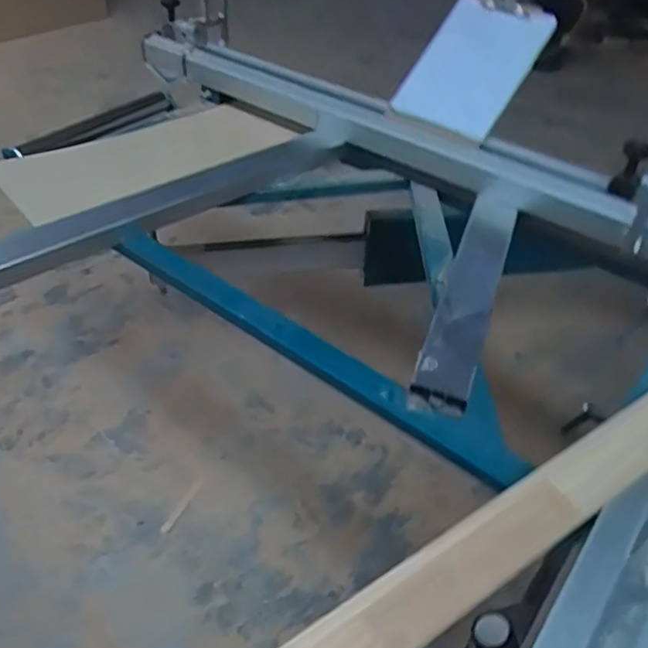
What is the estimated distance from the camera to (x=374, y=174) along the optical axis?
1.24 m

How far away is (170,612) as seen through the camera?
54.57 inches

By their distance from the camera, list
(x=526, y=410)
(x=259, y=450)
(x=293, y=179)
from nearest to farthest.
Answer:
(x=293, y=179), (x=259, y=450), (x=526, y=410)

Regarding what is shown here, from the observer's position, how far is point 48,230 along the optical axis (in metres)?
1.06

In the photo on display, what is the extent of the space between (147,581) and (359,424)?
674 millimetres

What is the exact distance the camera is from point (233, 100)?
1.48 metres

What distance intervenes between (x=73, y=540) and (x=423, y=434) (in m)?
1.09

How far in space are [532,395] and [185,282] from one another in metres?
1.41

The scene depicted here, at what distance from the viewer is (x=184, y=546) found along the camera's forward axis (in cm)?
151.9

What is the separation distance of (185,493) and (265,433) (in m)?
0.27

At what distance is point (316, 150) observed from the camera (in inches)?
49.35

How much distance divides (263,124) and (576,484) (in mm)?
1220

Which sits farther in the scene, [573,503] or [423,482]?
[423,482]

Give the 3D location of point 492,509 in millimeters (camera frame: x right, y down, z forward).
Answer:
(180, 198, 651)

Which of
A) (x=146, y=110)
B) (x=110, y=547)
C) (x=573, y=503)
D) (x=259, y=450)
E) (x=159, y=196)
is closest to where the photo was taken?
(x=573, y=503)

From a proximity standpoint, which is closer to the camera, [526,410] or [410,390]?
[410,390]

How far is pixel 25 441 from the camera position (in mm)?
1647

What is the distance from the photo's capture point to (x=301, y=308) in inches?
60.06

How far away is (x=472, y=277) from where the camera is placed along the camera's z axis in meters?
1.04

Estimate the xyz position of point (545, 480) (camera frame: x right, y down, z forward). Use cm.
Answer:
(23.9, 16.9, 66.0)

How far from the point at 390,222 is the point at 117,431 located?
95.6cm

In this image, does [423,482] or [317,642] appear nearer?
[317,642]

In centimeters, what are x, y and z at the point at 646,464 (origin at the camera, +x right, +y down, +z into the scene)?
(37.8, 16.4, 71.8)
